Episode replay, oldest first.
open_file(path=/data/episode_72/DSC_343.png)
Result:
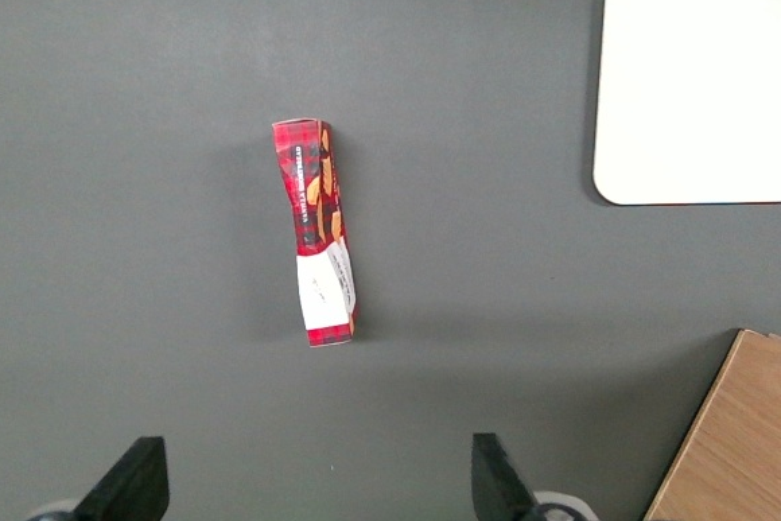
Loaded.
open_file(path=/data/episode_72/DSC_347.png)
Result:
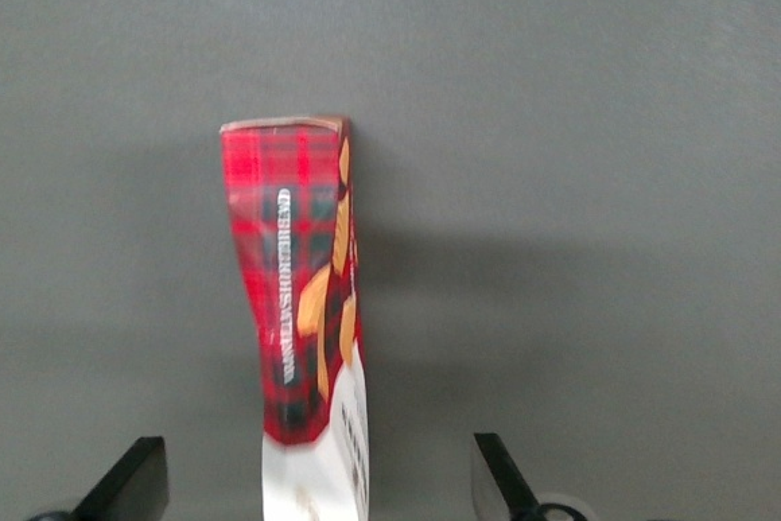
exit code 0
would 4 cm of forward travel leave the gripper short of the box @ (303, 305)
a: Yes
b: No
b
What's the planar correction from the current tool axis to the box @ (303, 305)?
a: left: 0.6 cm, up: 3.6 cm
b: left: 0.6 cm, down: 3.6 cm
a
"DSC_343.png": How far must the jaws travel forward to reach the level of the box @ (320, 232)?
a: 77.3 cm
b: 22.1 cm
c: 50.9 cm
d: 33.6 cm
d
